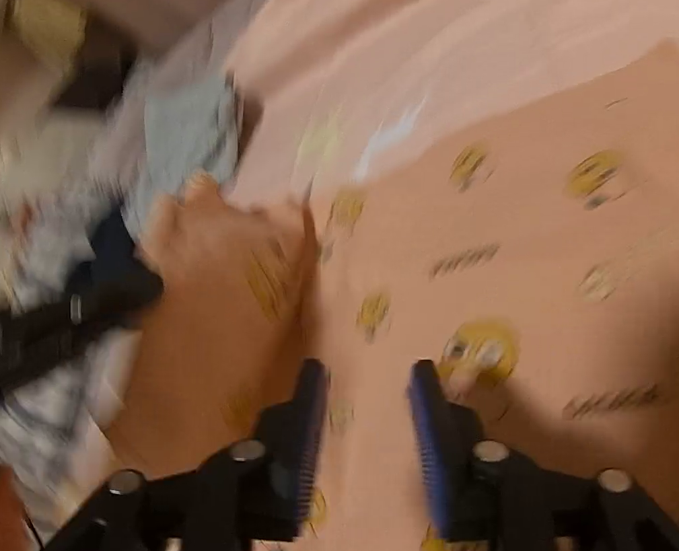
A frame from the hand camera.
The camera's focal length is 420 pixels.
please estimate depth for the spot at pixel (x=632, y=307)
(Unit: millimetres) 112 mm
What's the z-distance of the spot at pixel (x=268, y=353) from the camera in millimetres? 212 mm
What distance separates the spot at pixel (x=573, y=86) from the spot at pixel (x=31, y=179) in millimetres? 1370 mm
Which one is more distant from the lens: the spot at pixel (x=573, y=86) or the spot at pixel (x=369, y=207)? The spot at pixel (x=369, y=207)
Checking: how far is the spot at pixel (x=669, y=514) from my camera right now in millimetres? 75 mm
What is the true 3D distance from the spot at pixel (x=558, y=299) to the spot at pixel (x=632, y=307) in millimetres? 29 mm
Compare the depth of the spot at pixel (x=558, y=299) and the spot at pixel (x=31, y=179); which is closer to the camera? The spot at pixel (x=558, y=299)
